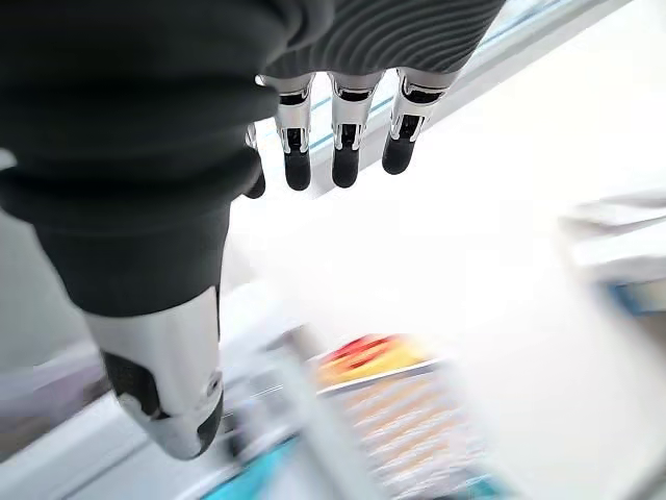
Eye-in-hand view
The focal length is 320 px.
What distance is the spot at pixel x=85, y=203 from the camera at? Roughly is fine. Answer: That's 5 centimetres.
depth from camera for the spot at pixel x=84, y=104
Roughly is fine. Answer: It's about 4 centimetres away.
